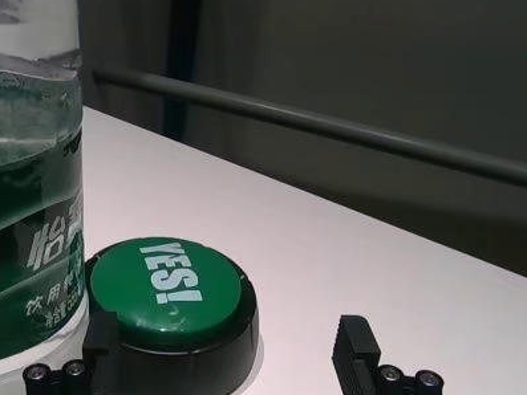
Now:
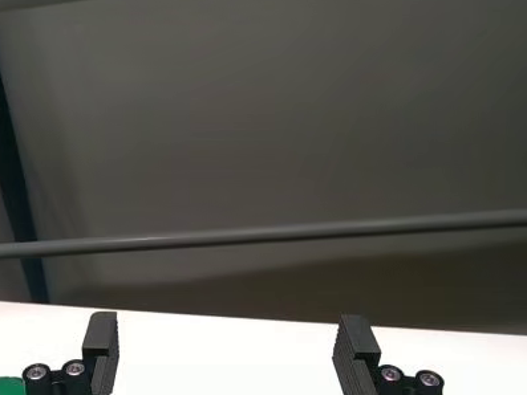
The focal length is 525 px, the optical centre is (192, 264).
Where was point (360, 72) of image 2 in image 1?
out of view
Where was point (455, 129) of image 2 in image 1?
out of view
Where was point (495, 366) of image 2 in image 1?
out of view
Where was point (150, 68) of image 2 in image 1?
out of view
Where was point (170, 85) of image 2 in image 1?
out of view
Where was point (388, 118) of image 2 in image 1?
out of view
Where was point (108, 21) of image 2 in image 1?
out of view
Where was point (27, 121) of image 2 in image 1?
out of view
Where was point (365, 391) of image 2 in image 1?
on the gripper
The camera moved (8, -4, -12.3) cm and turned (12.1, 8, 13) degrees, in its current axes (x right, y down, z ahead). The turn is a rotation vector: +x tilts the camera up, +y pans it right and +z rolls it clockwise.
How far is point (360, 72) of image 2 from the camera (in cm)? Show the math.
Match in image 1: out of view, so can't triangulate
Depth by eye ≈ 65.5 cm
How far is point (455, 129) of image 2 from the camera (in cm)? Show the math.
Match in image 1: out of view, so can't triangulate
Depth by eye ≈ 67.2 cm
